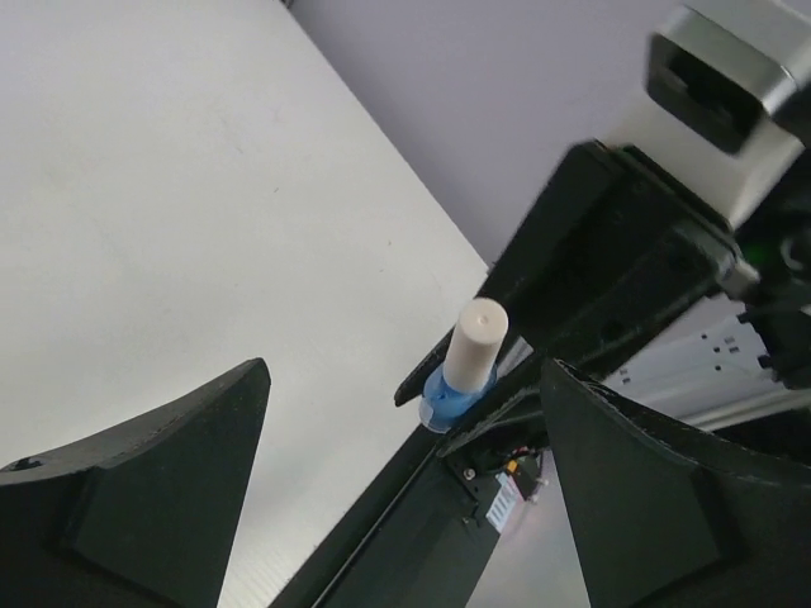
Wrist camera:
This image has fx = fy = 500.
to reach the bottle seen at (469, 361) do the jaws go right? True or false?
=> true
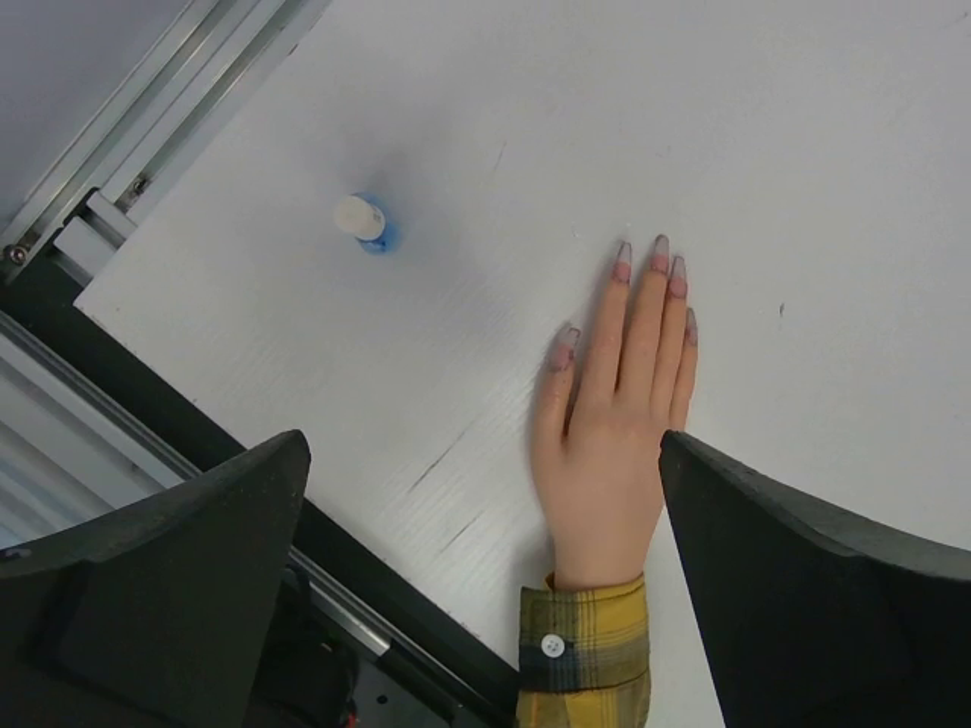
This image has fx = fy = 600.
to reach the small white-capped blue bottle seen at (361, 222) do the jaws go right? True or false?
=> false
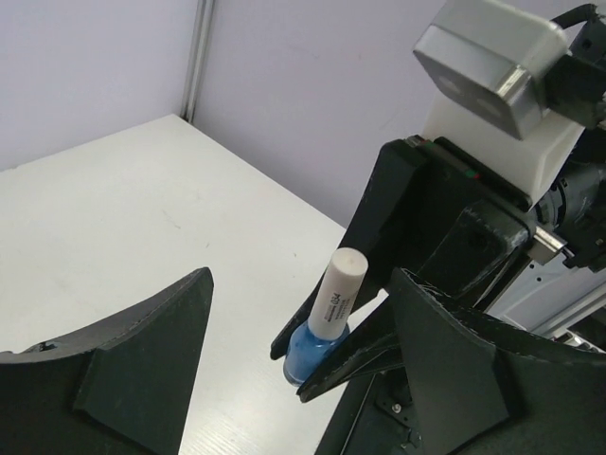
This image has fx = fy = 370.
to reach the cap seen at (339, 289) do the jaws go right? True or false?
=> true
